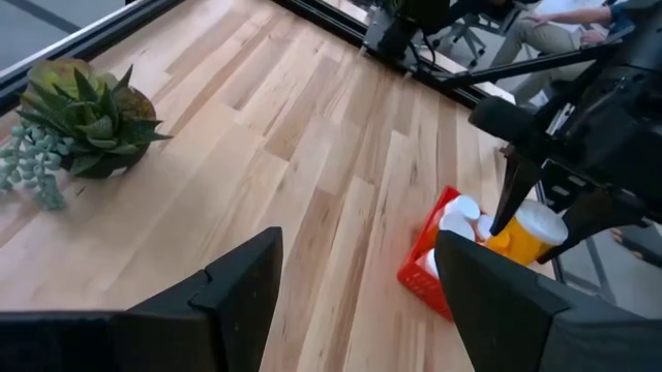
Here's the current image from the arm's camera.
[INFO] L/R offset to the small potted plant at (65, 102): 21.1 centimeters left
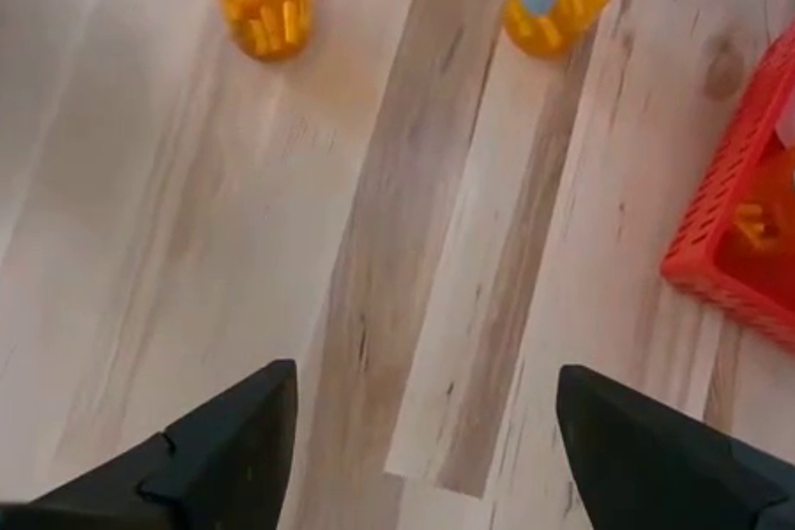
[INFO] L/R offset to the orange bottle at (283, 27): 5.5 centimeters left
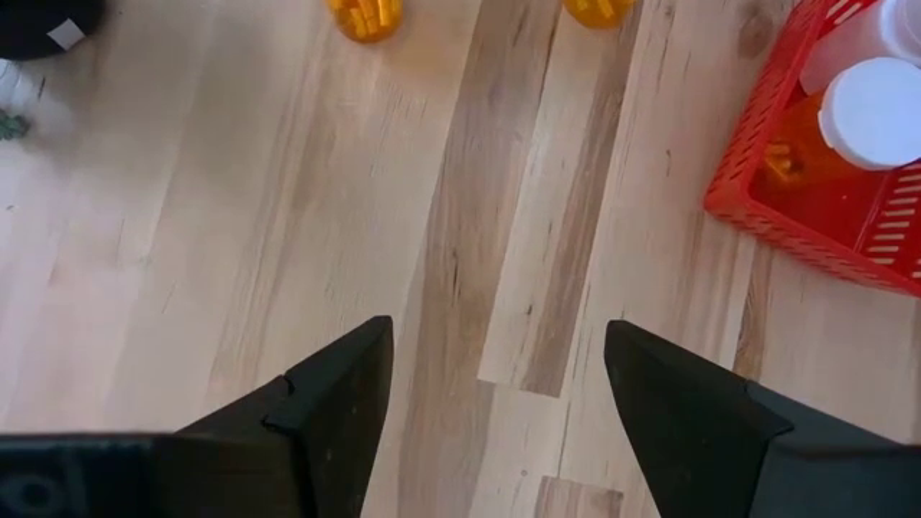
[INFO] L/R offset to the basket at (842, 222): 19.4 centimeters right
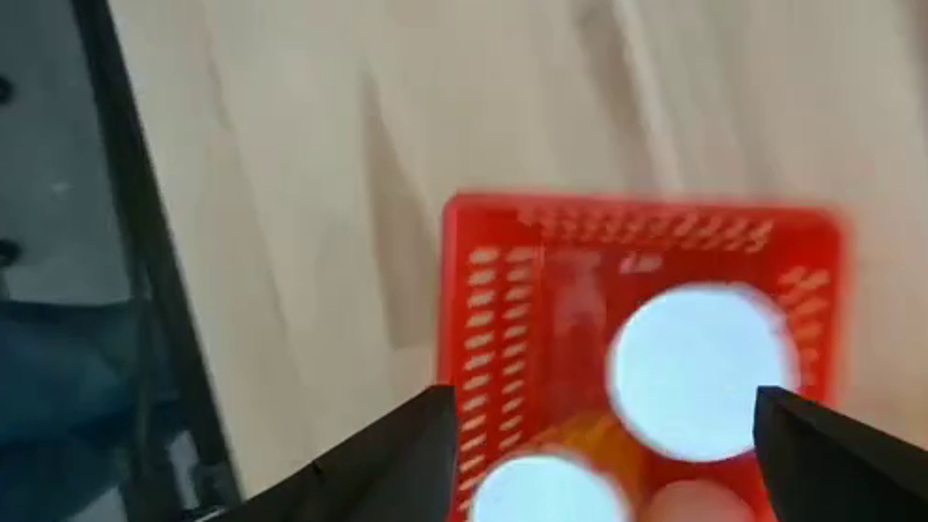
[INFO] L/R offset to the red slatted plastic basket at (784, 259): 5.8 centimeters right
